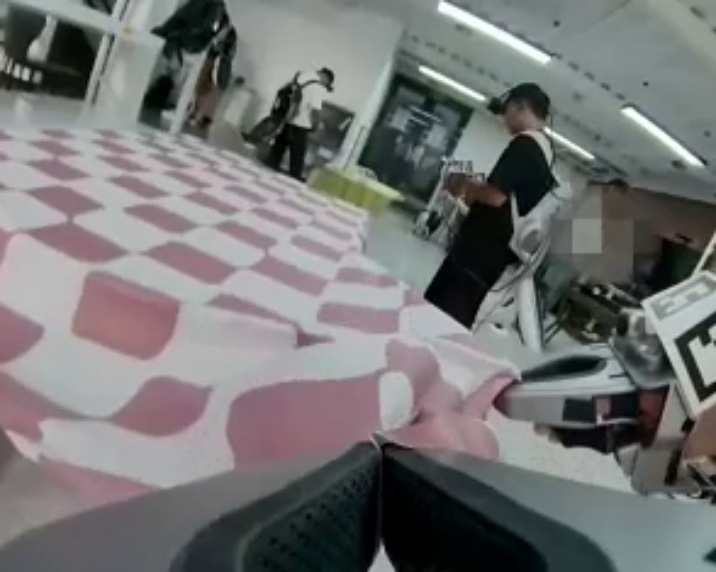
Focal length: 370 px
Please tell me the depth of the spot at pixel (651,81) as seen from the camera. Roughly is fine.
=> About 2720 mm
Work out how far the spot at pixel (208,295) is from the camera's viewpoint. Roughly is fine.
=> About 317 mm
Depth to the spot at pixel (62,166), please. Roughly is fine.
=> About 417 mm
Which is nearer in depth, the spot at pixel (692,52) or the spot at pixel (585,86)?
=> The spot at pixel (692,52)
